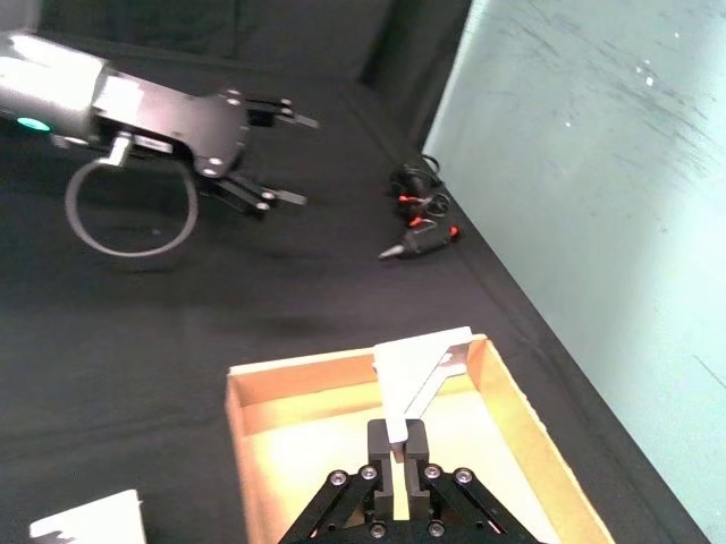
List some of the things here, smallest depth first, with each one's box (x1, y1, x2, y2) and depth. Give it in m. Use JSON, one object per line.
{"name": "open cardboard box", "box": [227, 335, 614, 544], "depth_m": 0.302}
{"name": "black soldering tool", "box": [379, 218, 461, 260], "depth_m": 0.465}

